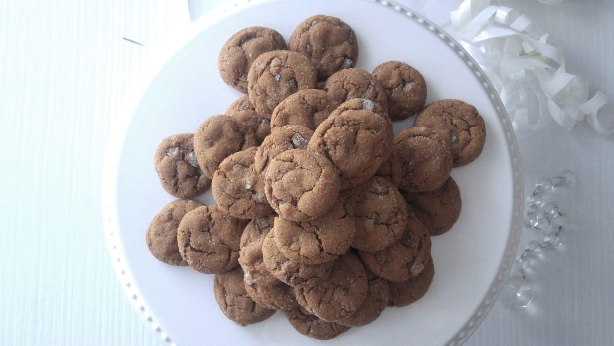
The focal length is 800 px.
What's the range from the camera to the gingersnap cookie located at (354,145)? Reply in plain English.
The gingersnap cookie located at (354,145) is at a depth of 513 millimetres.

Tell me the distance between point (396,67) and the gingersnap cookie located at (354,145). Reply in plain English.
From point (396,67) to the gingersnap cookie located at (354,145) it is 118 millimetres.

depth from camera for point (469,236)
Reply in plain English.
In camera coordinates, point (469,236) has a depth of 603 millimetres.

